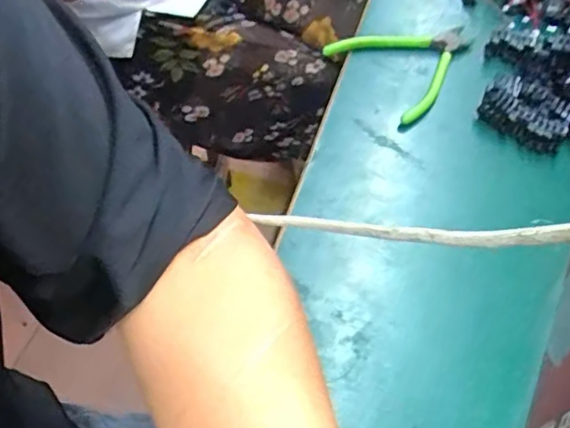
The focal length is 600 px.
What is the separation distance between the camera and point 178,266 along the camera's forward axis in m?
0.317

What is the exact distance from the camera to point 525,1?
599 mm

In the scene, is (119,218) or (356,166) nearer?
(119,218)

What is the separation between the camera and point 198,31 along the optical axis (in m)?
0.767

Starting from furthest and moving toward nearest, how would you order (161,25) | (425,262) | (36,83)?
(161,25)
(425,262)
(36,83)

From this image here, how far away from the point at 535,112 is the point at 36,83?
0.392 meters

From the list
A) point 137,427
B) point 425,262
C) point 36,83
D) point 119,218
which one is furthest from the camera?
point 137,427

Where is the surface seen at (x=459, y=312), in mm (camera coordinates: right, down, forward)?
(119, 67, 405)

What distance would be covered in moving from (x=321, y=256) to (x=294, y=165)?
657mm

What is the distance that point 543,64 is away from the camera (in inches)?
20.47

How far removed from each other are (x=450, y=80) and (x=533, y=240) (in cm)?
37.8

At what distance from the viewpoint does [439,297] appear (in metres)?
0.409

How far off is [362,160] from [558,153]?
162mm

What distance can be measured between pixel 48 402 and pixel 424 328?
1.000 feet

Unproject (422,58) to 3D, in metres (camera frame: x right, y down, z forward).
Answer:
(0.129, -0.146, 0.556)

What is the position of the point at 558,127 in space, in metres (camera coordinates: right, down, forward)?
(0.227, -0.072, 0.489)

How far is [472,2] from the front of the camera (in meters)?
0.601

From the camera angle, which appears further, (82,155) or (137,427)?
(137,427)

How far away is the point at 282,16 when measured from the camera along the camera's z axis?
83.1cm

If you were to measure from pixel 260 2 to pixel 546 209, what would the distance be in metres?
0.540

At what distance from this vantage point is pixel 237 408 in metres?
0.279

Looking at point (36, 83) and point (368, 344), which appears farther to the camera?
point (368, 344)

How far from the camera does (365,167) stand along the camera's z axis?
0.470 m
